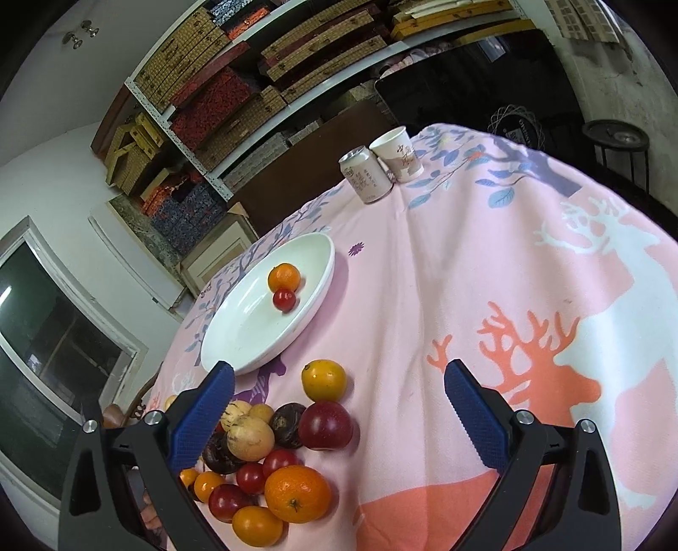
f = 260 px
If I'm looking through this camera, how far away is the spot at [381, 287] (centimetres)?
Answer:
About 26.8 cm.
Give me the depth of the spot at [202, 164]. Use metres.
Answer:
About 1.111 m.
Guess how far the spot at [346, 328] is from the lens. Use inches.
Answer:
About 10.2 in.
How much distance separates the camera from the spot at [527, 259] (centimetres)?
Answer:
About 16.9 cm.
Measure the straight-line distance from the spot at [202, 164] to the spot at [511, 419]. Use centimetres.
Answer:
About 147.7 cm.
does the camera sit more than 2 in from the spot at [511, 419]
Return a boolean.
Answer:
True
